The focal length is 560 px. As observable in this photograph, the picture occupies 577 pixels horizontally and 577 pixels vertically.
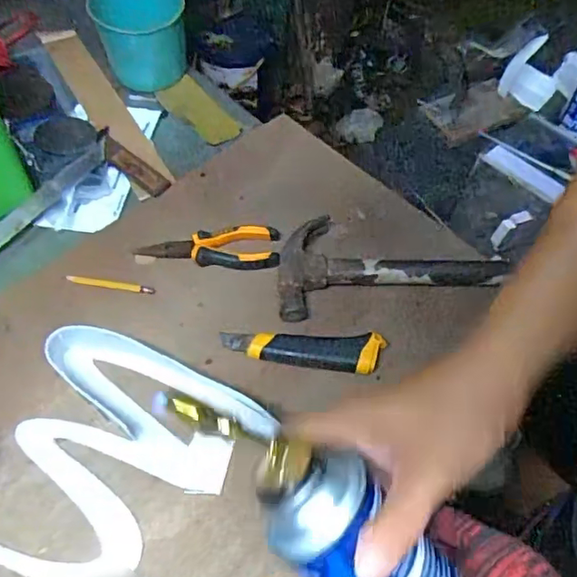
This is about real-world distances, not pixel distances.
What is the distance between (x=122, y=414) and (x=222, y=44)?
1.20 meters

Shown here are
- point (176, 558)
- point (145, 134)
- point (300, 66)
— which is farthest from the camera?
point (300, 66)

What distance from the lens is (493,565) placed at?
383 millimetres

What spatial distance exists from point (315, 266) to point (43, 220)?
335 mm

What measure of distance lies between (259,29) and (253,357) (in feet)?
3.93

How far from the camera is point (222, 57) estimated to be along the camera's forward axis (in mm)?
1478

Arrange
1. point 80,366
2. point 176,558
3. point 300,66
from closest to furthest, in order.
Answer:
point 176,558 → point 80,366 → point 300,66

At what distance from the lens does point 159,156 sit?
2.364 ft

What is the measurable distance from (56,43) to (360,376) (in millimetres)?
687

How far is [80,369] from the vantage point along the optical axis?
0.53 meters

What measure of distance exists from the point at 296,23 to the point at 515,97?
0.71 meters

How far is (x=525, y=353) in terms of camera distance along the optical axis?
0.988 ft

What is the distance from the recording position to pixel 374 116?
1.69 metres

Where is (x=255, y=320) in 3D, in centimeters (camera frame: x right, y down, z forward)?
(-3.5, 3.4, 59.3)

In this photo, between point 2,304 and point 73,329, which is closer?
point 73,329

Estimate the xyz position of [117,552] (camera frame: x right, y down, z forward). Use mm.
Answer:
(-143, 221, 466)

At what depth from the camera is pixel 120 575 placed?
0.46 metres

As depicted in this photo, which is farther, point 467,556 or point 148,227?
point 148,227

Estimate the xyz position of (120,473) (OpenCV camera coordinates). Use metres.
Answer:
(-0.151, 0.165, 0.501)

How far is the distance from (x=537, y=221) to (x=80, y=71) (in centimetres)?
65.9

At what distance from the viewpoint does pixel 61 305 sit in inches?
23.08

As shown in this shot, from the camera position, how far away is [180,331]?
583mm

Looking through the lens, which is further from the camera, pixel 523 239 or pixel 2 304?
pixel 523 239
